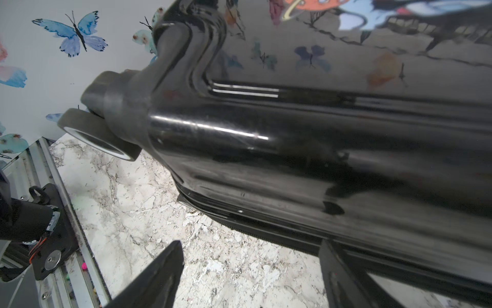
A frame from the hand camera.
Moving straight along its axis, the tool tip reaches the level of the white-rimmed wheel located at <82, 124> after 2.0 inches.
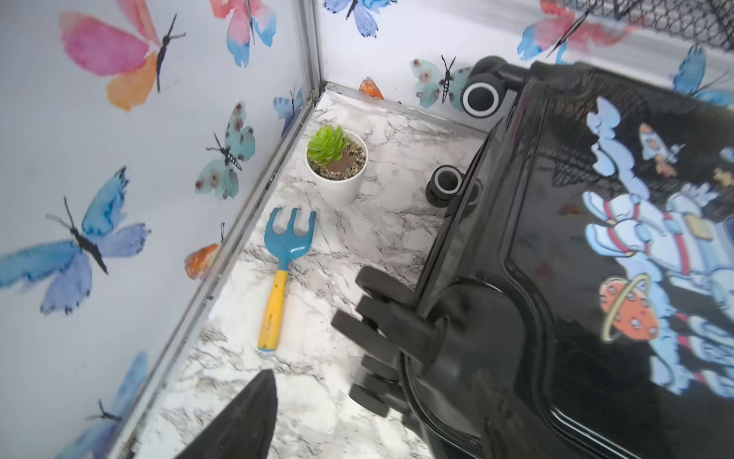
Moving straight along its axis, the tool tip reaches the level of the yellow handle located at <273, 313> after 8.0 inches.
